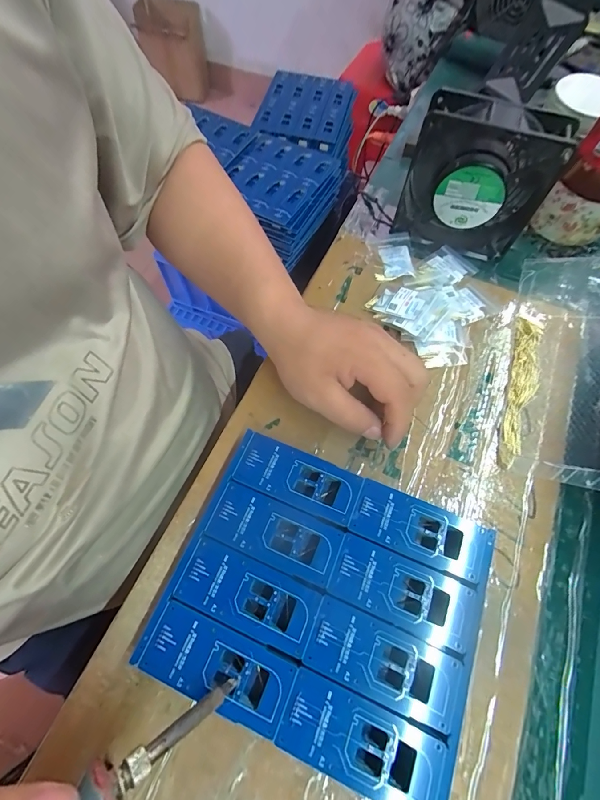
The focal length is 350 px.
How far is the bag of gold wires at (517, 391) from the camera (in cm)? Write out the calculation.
Opposite edges: (528, 318), (508, 468)
Physical size ~ 13.1 cm
Apparent size = sqrt((528 - 508)**2 + (468 - 318)**2) = 151 px
Distance from the camera = focal length * physical size / apparent size = 350 * 13.1 / 151 = 30.4 cm
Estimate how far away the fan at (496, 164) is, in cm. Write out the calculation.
Opposite edges: (507, 99), (462, 253)
Physical size ~ 15.2 cm
Apparent size = sqrt((507 - 462)**2 + (253 - 99)**2) = 160 px
Distance from the camera = focal length * physical size / apparent size = 350 * 15.2 / 160 = 33.2 cm
